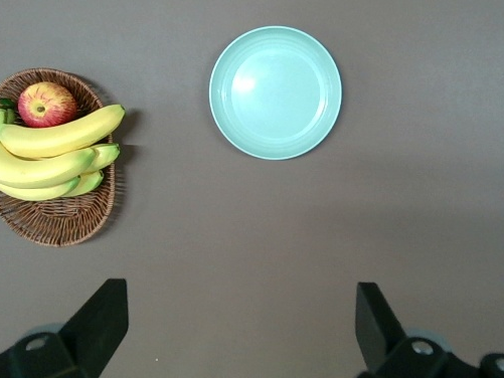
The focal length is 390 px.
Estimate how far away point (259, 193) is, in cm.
62.6
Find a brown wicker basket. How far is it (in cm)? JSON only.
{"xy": [57, 214], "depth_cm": 63.3}
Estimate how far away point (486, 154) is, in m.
0.608
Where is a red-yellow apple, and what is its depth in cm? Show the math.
Position in the image: (46, 104)
Edges: (47, 81), (47, 127)
Apparent size = 127 - 81 = 46 px
Real size ≈ 6.5 cm
Depth = focal length * real size / apparent size = 390 * 6.5 / 46 = 55.1 cm
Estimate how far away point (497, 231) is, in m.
0.623
